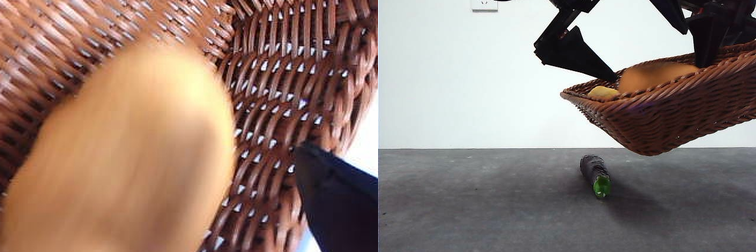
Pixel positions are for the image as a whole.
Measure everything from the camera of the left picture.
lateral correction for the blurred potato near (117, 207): left 1mm
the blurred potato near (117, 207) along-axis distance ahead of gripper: 62mm
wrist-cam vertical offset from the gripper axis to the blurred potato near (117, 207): down 60mm
